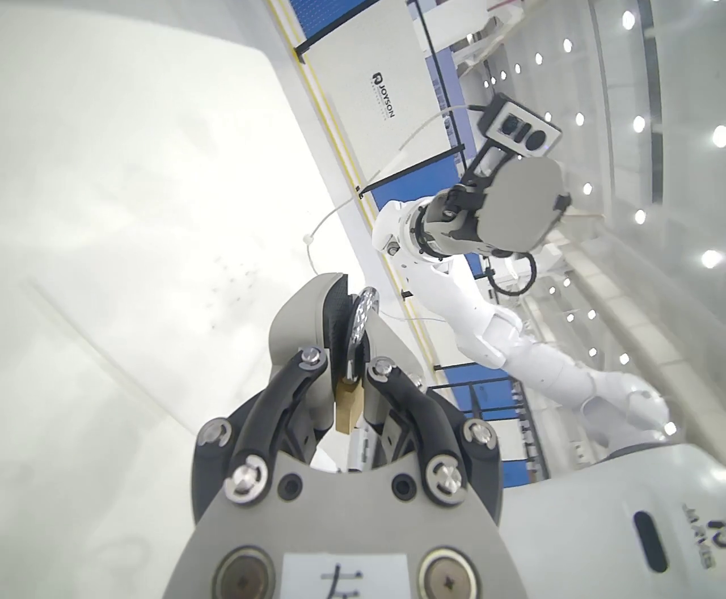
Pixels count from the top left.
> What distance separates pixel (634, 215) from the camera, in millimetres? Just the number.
4419
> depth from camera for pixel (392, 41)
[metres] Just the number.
2.213
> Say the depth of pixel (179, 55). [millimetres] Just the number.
328
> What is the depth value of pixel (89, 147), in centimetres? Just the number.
21.9
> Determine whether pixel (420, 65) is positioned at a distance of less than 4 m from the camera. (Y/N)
Y
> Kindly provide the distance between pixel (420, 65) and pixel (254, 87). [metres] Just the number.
2.570
